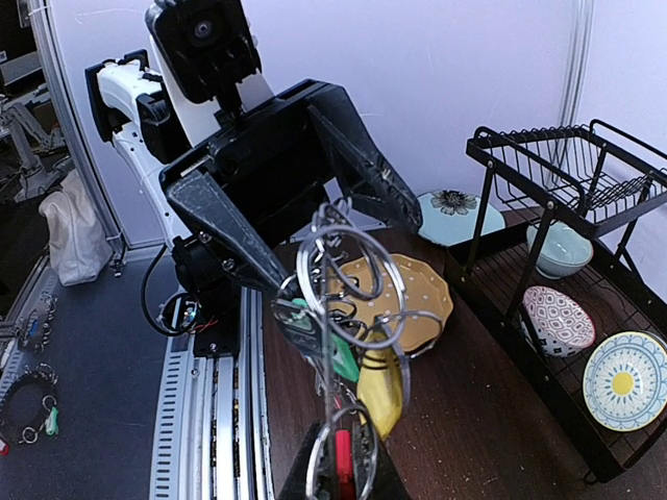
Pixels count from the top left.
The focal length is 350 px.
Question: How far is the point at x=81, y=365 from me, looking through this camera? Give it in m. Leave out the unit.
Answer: 0.451

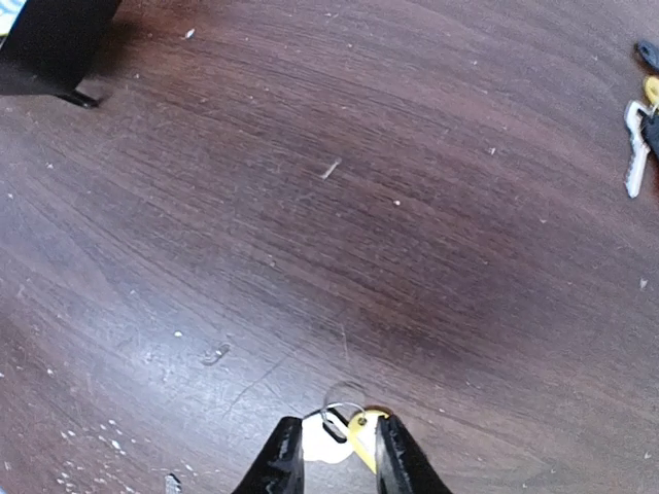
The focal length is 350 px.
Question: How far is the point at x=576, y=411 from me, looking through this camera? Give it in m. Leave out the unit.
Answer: 0.133

